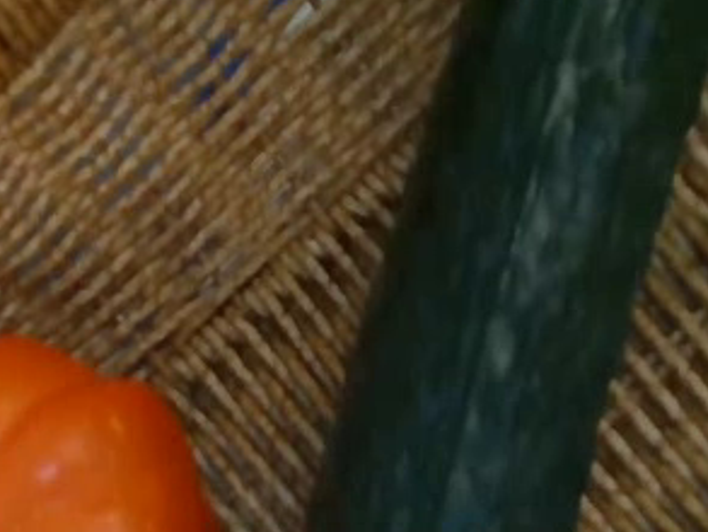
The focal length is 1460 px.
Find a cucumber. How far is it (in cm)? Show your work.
Location: (566, 95)
Edge pixels: (360, 337), (601, 408)
Size in the image = sqrt((601 - 360)^2 + (408 - 337)^2) = 251 px
True size: about 3.7 cm
Distance from the camera = focal length * true size / size in the image = 1460 * 3.7 / 251 = 21.5 cm
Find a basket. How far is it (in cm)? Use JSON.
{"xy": [122, 143], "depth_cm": 25.6}
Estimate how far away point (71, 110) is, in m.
0.250
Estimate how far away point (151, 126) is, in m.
0.256
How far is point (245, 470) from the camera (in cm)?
26.4
